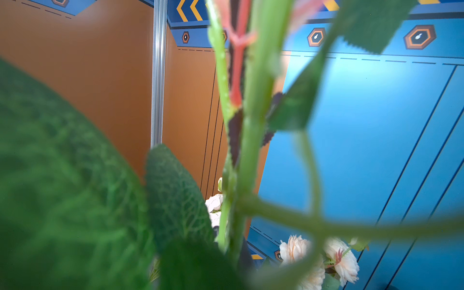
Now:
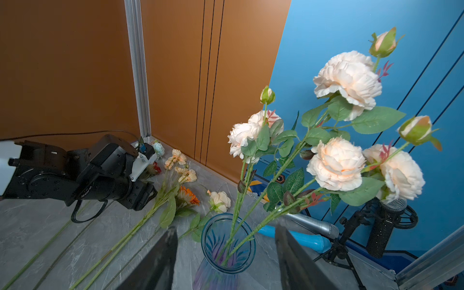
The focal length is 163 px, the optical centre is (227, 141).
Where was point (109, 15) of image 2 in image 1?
[138, 99]
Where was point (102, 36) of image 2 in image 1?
[130, 114]
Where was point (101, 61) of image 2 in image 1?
[126, 132]
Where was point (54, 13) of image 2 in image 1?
[98, 103]
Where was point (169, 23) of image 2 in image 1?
[184, 105]
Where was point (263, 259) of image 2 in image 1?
out of view
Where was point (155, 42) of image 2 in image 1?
[172, 118]
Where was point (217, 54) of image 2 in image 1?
[221, 132]
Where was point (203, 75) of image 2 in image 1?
[208, 147]
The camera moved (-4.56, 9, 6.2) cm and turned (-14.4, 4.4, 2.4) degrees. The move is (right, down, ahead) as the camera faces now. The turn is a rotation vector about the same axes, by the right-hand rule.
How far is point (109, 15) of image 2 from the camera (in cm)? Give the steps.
Same point in image 1: (138, 99)
Lens distortion: small, but non-square pixels can throw off triangulation
Estimated depth: about 61.1 cm
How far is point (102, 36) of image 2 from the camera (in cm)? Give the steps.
Same point in image 1: (130, 114)
Lens distortion: small, but non-square pixels can throw off triangulation
Estimated depth: about 61.5 cm
